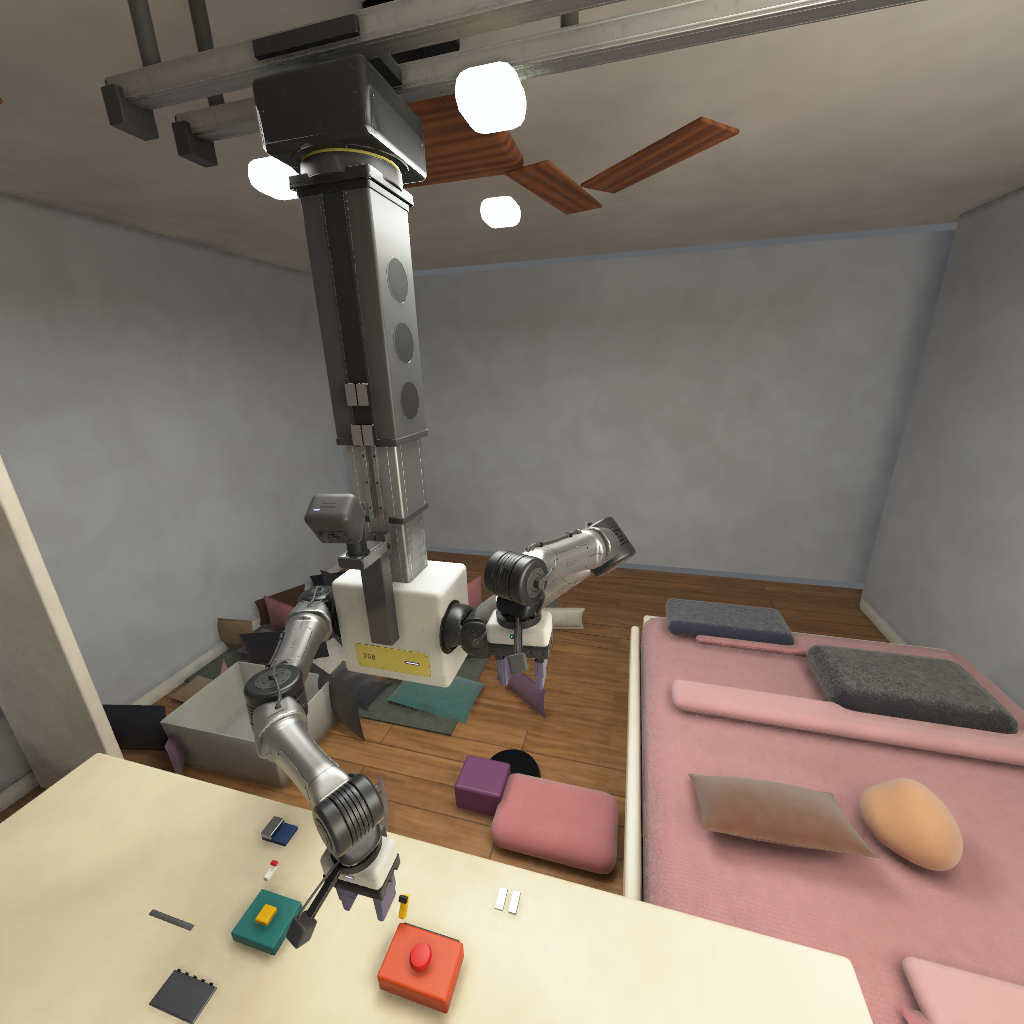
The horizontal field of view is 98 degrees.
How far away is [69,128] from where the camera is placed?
1.46 meters

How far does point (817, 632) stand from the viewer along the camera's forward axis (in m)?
3.21

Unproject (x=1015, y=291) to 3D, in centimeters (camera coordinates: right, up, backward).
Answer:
(256.3, 112.3, -223.7)

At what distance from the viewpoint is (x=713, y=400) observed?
3.72 m

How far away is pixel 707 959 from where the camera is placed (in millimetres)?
731

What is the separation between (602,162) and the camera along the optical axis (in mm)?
1824

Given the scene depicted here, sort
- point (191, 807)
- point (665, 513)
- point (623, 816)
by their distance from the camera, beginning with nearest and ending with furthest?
1. point (191, 807)
2. point (623, 816)
3. point (665, 513)

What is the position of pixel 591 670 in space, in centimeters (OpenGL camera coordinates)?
(52.1, -103.9, -288.0)

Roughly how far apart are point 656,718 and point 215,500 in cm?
306.6

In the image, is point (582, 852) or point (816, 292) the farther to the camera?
point (816, 292)

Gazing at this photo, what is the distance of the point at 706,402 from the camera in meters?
3.74

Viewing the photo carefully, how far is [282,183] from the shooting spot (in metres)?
1.11

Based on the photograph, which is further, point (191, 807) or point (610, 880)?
point (610, 880)

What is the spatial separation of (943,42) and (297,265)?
373.9 cm

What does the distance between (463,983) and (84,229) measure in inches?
134.30

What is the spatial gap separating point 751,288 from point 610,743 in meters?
3.42

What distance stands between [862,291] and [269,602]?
497.2 centimetres

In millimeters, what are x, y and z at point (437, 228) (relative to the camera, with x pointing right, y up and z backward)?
(-448, 1705, -2643)

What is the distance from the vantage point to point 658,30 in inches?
28.12

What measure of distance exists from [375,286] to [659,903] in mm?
1693

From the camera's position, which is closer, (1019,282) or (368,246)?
(368,246)

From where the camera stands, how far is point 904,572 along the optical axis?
2.99 meters

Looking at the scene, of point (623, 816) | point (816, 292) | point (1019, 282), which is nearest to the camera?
point (623, 816)
